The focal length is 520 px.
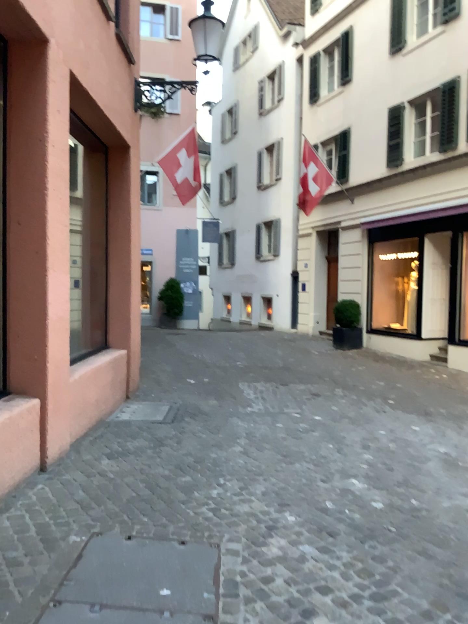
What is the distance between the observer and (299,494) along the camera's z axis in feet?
12.0

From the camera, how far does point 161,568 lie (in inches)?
99.8

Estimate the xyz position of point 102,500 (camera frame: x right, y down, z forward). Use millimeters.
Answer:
(-828, 1233, 3299)

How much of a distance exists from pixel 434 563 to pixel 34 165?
3.68 metres

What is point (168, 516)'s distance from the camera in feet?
10.3

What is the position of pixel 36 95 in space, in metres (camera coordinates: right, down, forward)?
(-1.44, -1.55, 3.83)

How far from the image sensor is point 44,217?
389 cm

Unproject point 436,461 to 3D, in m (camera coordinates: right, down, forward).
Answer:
(1.85, 1.42, 4.74)

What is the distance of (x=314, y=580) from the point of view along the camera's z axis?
100 inches

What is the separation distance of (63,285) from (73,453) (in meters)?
1.35

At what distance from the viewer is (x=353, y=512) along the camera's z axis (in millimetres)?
3434

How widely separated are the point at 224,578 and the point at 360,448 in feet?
8.75

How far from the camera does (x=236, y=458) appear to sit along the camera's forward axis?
4340mm

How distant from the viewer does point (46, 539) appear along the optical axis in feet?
8.96

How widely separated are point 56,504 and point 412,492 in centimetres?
254

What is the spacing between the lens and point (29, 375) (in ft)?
12.7
